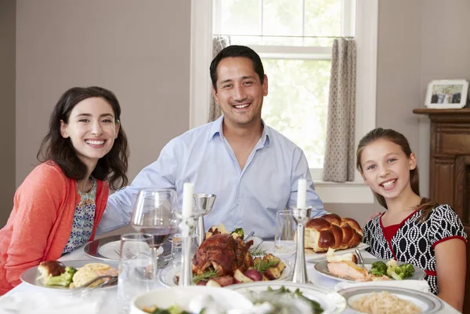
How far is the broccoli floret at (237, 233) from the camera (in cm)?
172.0
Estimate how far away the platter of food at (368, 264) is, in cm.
144.2
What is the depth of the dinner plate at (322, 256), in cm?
171.7
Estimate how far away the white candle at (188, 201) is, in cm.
113.6
